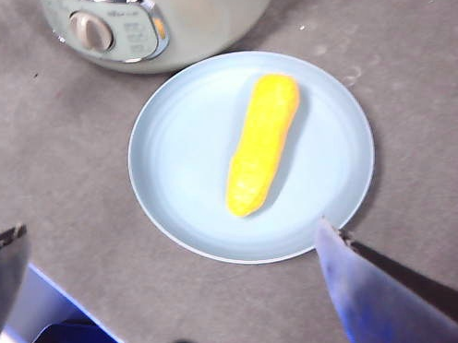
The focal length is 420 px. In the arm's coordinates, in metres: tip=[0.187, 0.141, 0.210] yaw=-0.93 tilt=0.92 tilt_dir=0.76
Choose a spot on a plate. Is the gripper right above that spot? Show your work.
Plate: at (179, 157)
Spot straight below the gripper: (215, 332)
Error right in the image ≈ -0.025 m
Error up in the image ≈ 0.145 m
Image right, in the arm's axes = (cos(yaw), sin(yaw)) = (cos(-0.93), sin(-0.93)) = (0.598, -0.802)
Image up, in the arm's axes = (-sin(yaw), cos(yaw)) = (0.802, 0.598)
Move = error right × image right + error up × image up = -0.025 × (0.598, -0.802) + 0.145 × (0.802, 0.598) = (0.101, 0.107) m
New position = tip + move = (0.187, 0.141) + (0.101, 0.107) = (0.288, 0.248) m
Distance to move = √(0.101² + 0.107²) = 0.147 m
Lined up (within 0.02 m)? 0.147 ≥ 0.02, so no
